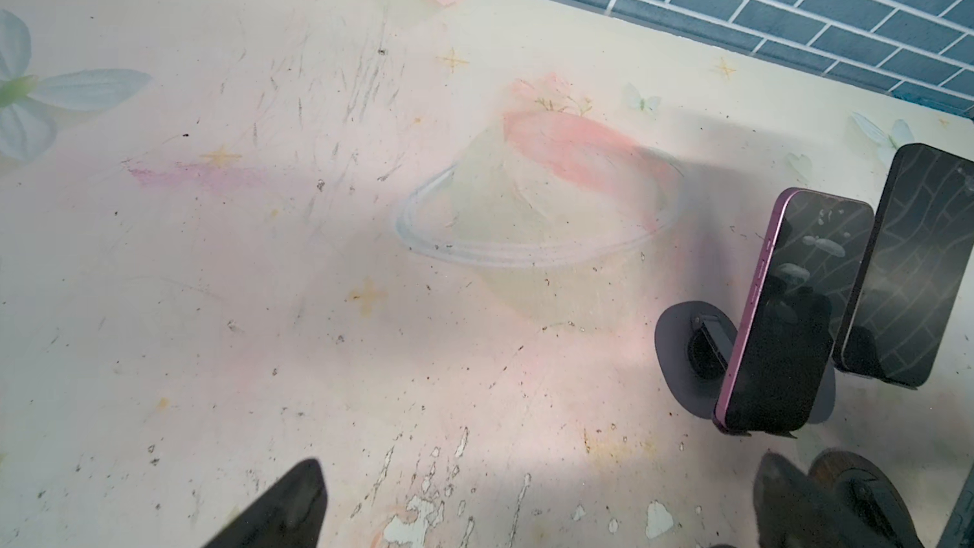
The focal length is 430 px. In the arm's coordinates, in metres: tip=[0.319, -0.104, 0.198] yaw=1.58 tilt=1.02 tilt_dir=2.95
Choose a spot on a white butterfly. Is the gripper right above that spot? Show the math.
White butterfly: pixel (94, 96)
Going straight down, the gripper lands at: (427, 487)
Error right in the picture: about -0.248 m
Error up in the picture: about 0.217 m
Picture right, in the arm's axes = (cos(yaw), sin(yaw)) = (cos(1.58), sin(1.58)) = (-0.009, 1.000)
Picture up, in the arm's axes = (-sin(yaw), cos(yaw)) = (-1.000, -0.009)
Move = error right * picture right + error up * picture up = -0.248 * (-0.009, 1.000) + 0.217 * (-1.000, -0.009) = (-0.215, -0.250) m
New position = tip + move = (0.319, -0.104) + (-0.215, -0.250) = (0.104, -0.354) m
Length of the move = sqrt((-0.215)^2 + (-0.250)^2) = 0.330 m
Lined up (within 0.02 m)? 0.330 >= 0.02, so no
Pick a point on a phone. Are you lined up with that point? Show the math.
Phone: pixel (935, 196)
Going straight down, the gripper lands at: (427, 487)
Error right in the picture: about 0.288 m
Error up in the picture: about 0.150 m
Picture right, in the arm's axes = (cos(yaw), sin(yaw)) = (cos(1.58), sin(1.58)) = (-0.009, 1.000)
Picture up, in the arm's axes = (-sin(yaw), cos(yaw)) = (-1.000, -0.009)
Move = error right * picture right + error up * picture up = 0.288 * (-0.009, 1.000) + 0.150 * (-1.000, -0.009) = (-0.153, 0.287) m
New position = tip + move = (0.319, -0.104) + (-0.153, 0.287) = (0.166, 0.183) m
Length of the move = sqrt((-0.153)^2 + 0.287^2) = 0.325 m
Lined up (within 0.02 m)? 0.325 >= 0.02, so no
